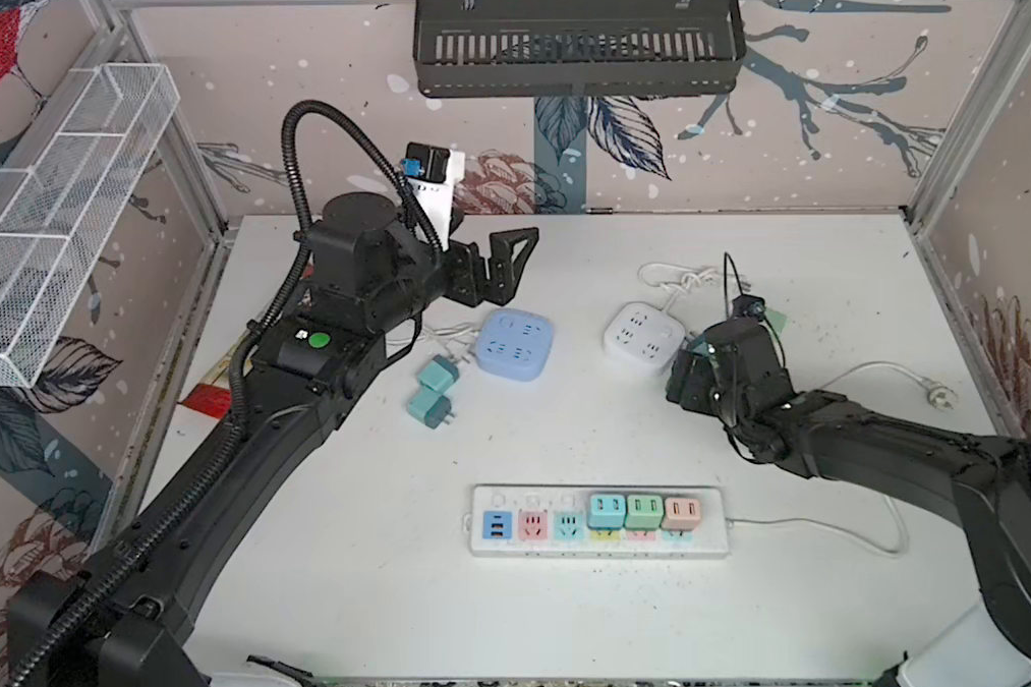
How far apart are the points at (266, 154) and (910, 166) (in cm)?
104.2
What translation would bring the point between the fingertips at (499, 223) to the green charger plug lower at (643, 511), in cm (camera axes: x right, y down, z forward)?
16.0, 31.8, 8.0
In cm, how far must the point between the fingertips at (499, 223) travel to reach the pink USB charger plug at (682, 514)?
38.9
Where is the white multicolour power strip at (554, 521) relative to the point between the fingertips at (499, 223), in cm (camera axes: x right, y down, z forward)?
6.0, 34.3, 12.1
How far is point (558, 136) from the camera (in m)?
1.17
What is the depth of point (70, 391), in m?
0.92
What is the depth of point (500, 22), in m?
0.97
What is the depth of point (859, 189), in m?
1.24
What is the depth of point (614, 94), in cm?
111.5
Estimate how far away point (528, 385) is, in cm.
102.4
